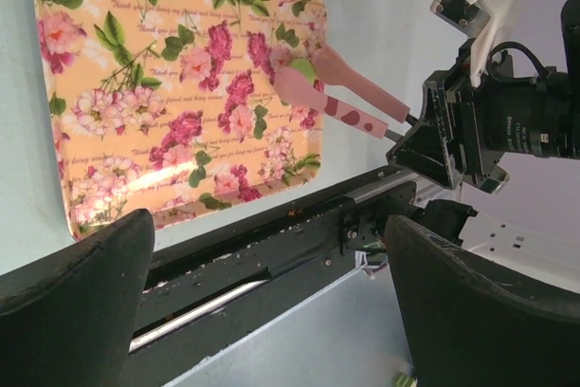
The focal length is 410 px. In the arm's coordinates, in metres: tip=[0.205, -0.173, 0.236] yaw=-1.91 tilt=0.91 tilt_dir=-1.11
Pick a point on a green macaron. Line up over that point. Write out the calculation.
Green macaron: pixel (302, 69)
Going straight down, the gripper lands at: (69, 137)
Offset right in the picture ≈ 0.244 m
Offset up in the picture ≈ 0.046 m
Picture right, in the arm's axes = (cos(yaw), sin(yaw)) = (cos(-1.91), sin(-1.91)) = (-0.333, -0.943)
Picture up, in the arm's axes = (-sin(yaw), cos(yaw)) = (0.943, -0.333)
Move = offset right × picture right + offset up × picture up = 0.244 × (-0.333, -0.943) + 0.046 × (0.943, -0.333) = (-0.038, -0.245) m
New position = tip + move = (0.205, -0.173) + (-0.038, -0.245) = (0.167, -0.418) m
Length of the move = √((-0.038)² + (-0.245)²) = 0.248 m
Lined up before moving (within 0.02 m)? 0.248 ≥ 0.02, so no
